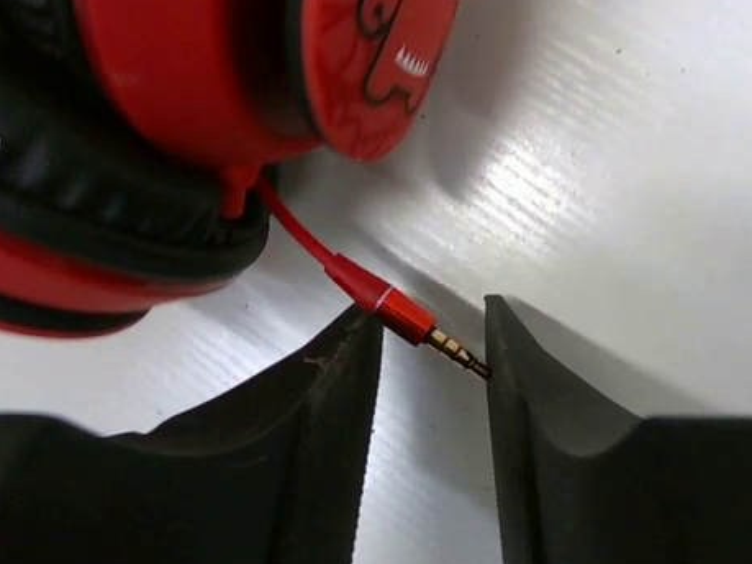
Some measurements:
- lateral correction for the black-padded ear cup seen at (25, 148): left
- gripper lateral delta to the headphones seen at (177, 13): 3.2 cm left
